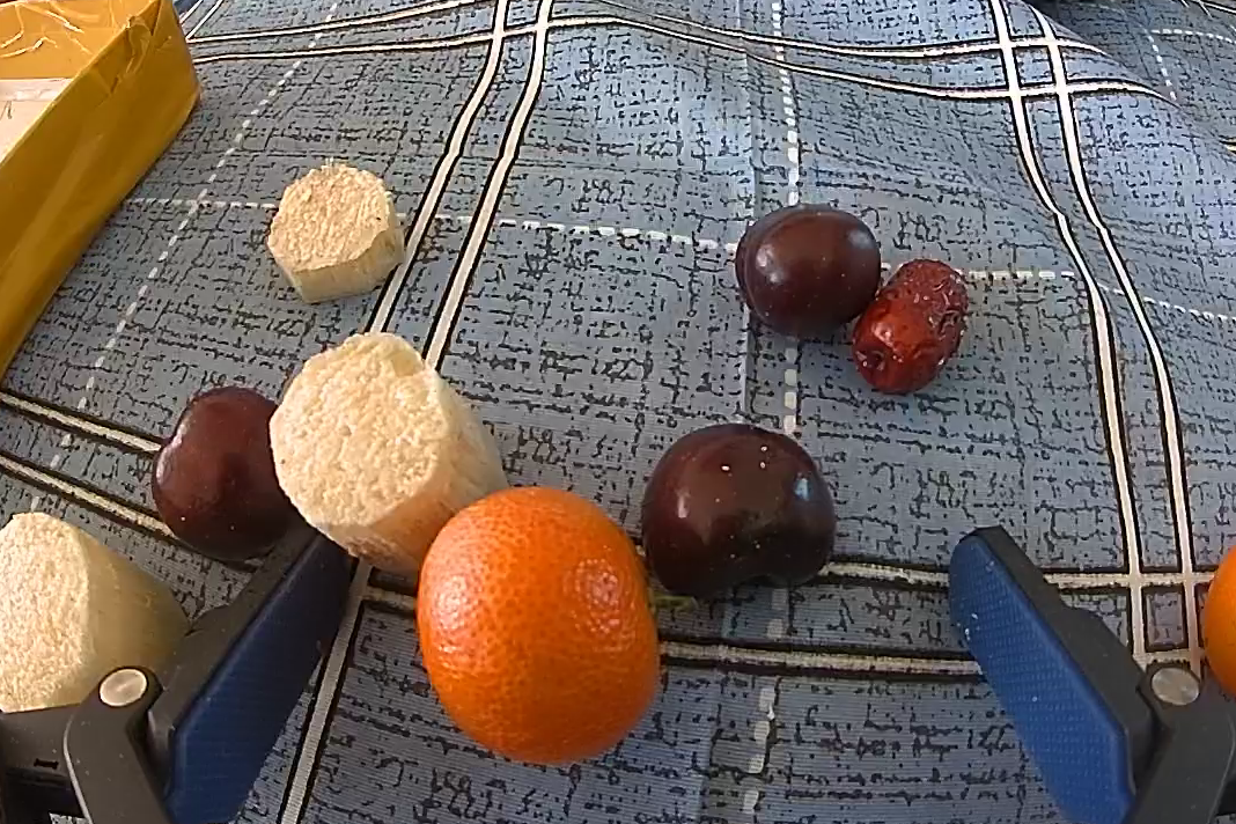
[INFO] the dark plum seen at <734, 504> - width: 29 mm
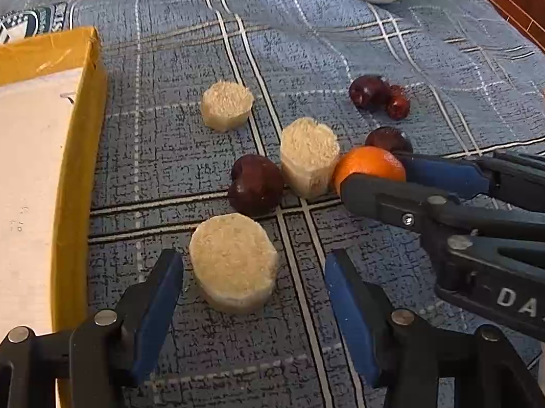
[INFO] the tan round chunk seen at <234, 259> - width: 32 mm
